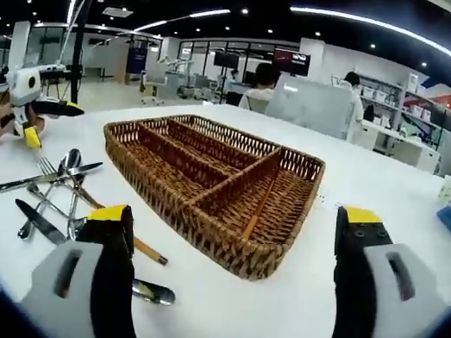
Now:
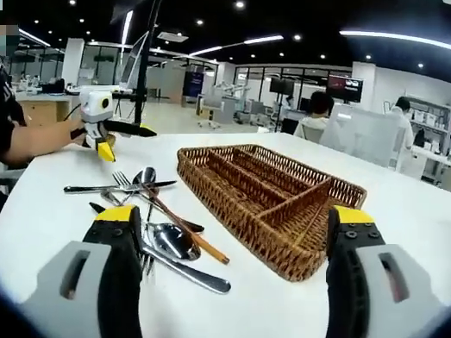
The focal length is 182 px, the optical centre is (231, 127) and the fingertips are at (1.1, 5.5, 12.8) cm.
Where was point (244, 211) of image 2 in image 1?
[173, 196]
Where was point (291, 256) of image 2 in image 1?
[244, 253]
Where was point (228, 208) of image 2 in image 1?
[156, 191]
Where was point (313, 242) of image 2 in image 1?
[270, 227]
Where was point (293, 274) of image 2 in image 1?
[252, 272]
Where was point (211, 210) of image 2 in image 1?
[141, 195]
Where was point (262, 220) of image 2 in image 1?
[198, 206]
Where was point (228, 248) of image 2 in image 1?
[164, 243]
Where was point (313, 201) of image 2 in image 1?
[262, 175]
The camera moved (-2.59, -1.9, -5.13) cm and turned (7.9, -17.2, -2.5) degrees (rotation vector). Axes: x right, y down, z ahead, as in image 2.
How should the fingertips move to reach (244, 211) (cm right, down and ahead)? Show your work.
In image 1: (173, 196)
Lens distortion: too large to triangulate
Estimated depth ~ 21.1 cm
Right of the camera ~ 1.6 cm
Down from the camera ~ 10.7 cm
From the fingertips = (right, down, depth) - fingertips = (1.6, 10.7, 21.1) - (1.1, 5.5, 12.8) = (0.5, 5.2, 8.3) cm
Would the fingertips close on that exact spot? no
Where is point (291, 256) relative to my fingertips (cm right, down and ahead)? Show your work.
In image 1: (244, 253)
Lens distortion: too large to triangulate
Estimated depth ~ 14.9 cm
Right of the camera ~ 6.4 cm
Down from the camera ~ 13.7 cm
From the fingertips = (right, down, depth) - fingertips = (6.4, 13.7, 14.9) - (1.1, 5.5, 12.8) = (5.3, 8.2, 2.1) cm
Would the fingertips close on that exact spot? no
